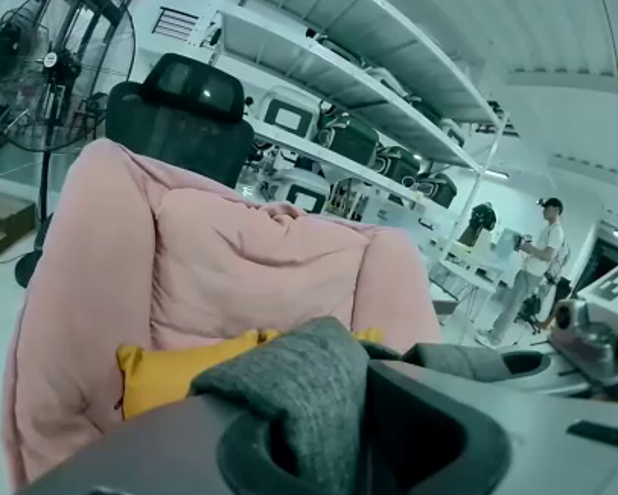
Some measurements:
Which sits closer to the camera, the cushion at [175, 367] or the surface at [388, 180], in this frame? Return JSON.
=> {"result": "cushion at [175, 367]"}
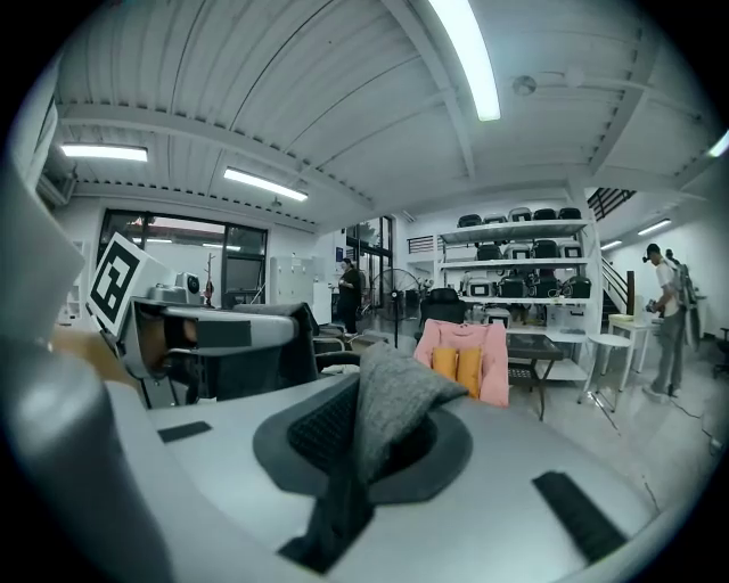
Which sits closer to the camera, the pink armchair at [493, 367] or the surface at [354, 249], in this frame? Return JSON.
=> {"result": "pink armchair at [493, 367]"}
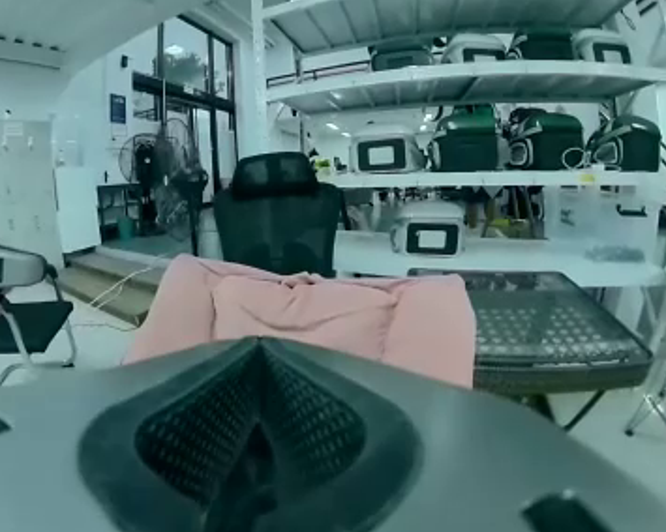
Which sits closer to the camera, the pink seat at [301, 310] or the surface at [167, 212], in this frame? Return JSON.
=> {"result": "pink seat at [301, 310]"}
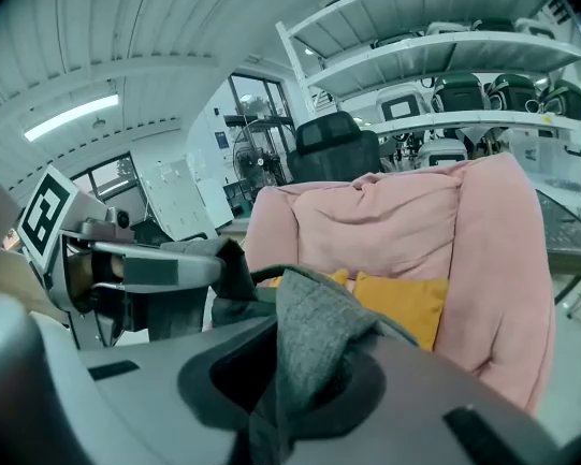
Which sits closer to the camera, the surface at [177, 101] or the pink backrest at [414, 222], in this frame? Return JSON.
=> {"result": "pink backrest at [414, 222]"}
